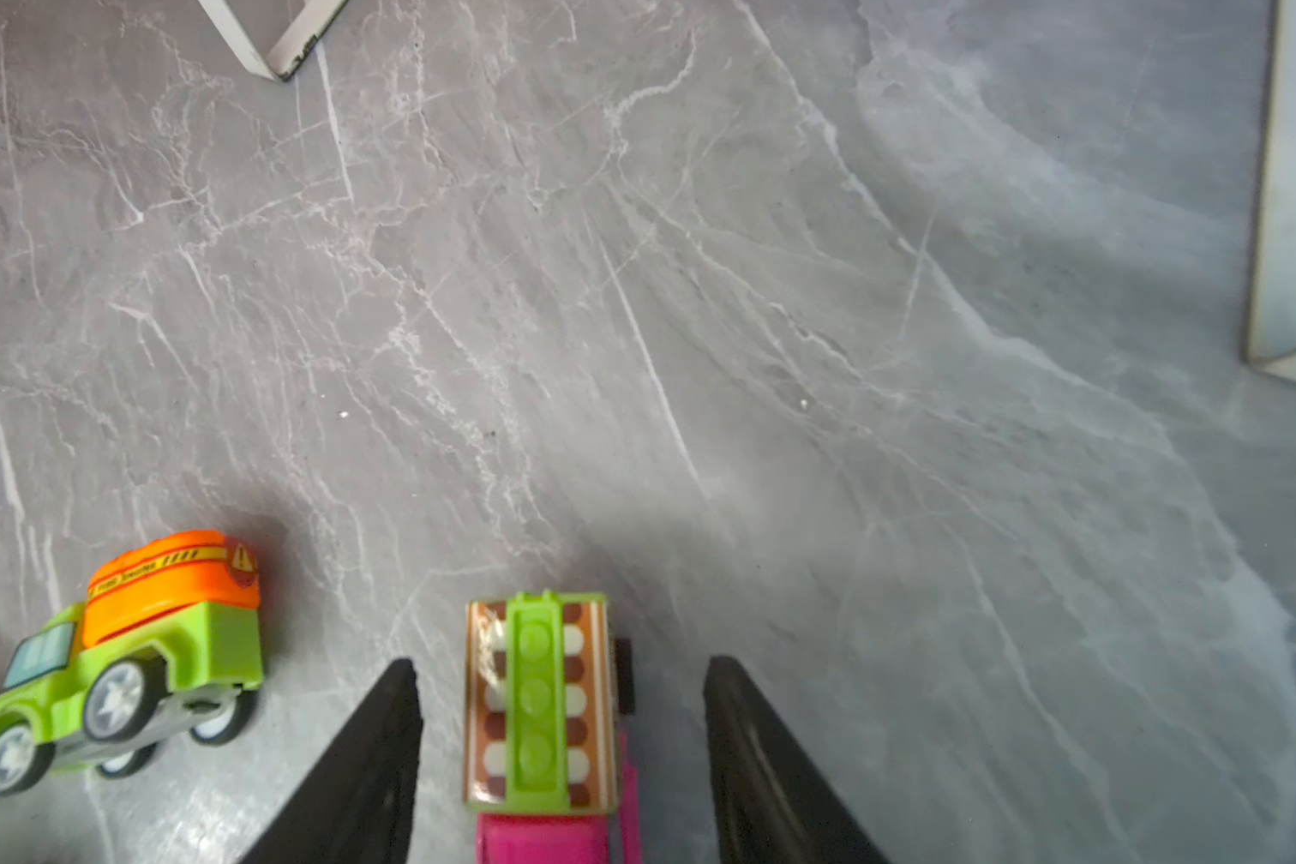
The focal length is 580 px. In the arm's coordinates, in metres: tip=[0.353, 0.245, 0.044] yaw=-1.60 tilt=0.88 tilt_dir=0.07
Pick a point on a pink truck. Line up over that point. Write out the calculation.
Pink truck: pixel (543, 713)
Where the gripper would land: (566, 691)
Offset right in the image: about -0.003 m
Offset up in the image: about -0.003 m
Image right, in the arm's axes = (cos(yaw), sin(yaw)) = (cos(-1.60), sin(-1.60)) = (-0.029, -1.000)
Image up, in the arm's axes = (-sin(yaw), cos(yaw)) = (1.000, -0.029)
Move = offset right * image right + offset up * image up = -0.003 * (-0.029, -1.000) + (-0.003) * (1.000, -0.029) = (-0.003, 0.003) m
Goal = tip + move = (0.353, 0.245) + (-0.003, 0.003) = (0.350, 0.248) m
Length of the move = sqrt((-0.003)^2 + 0.003^2) = 0.004 m
Lined up before moving (within 0.02 m)? 0.004 < 0.02, so yes
